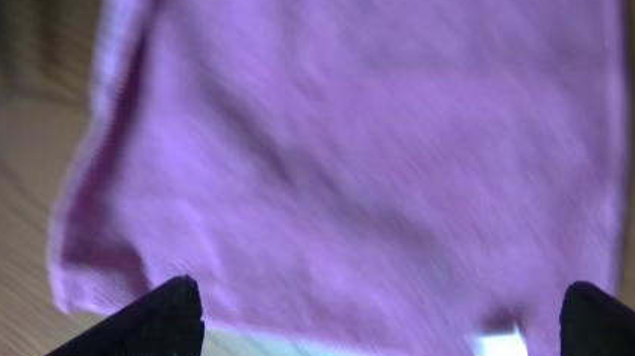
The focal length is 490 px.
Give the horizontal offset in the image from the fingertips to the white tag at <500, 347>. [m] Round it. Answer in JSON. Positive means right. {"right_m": 0.05}
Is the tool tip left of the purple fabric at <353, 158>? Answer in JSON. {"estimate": false}
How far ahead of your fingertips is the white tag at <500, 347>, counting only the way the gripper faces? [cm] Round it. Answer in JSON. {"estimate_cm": 9}
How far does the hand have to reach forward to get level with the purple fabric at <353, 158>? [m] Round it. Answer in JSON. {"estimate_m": 0.14}
